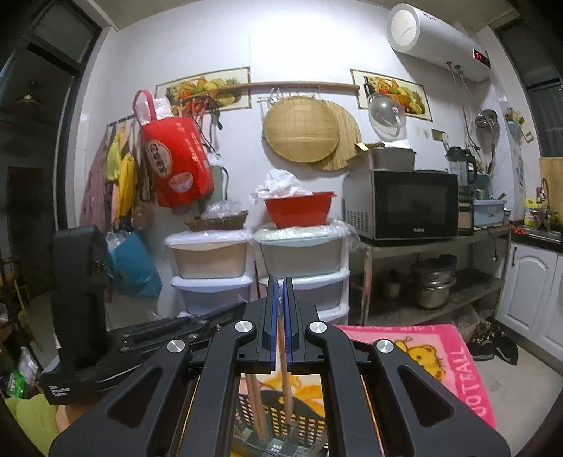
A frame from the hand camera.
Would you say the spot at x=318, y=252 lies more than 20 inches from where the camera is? Yes
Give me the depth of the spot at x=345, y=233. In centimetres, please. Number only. 72.3
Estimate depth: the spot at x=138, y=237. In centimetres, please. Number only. 94.4
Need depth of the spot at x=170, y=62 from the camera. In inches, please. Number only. 36.7
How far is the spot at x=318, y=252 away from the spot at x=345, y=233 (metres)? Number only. 0.114
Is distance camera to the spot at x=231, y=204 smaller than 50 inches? Yes
